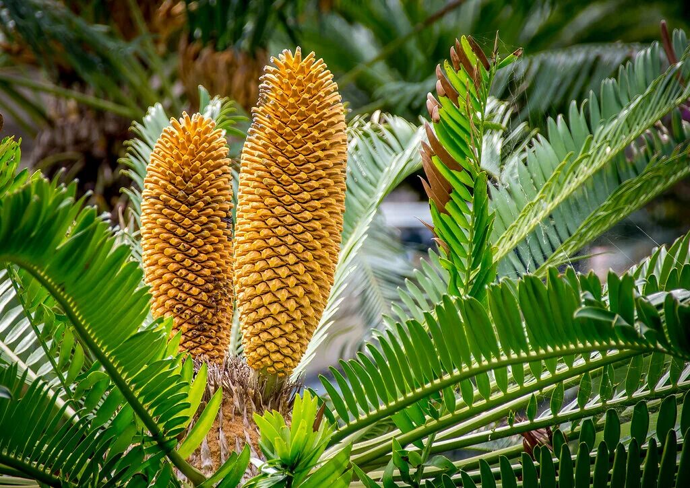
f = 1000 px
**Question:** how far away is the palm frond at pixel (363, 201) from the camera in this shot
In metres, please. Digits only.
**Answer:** 1.688

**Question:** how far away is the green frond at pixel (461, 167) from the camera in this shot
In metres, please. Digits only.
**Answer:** 1.189

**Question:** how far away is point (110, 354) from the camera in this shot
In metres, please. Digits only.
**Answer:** 1.029

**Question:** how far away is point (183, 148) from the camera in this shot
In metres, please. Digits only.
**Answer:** 1.250

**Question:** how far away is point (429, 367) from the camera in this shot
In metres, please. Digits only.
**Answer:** 1.118

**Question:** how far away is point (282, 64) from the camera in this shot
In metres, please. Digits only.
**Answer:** 1.238

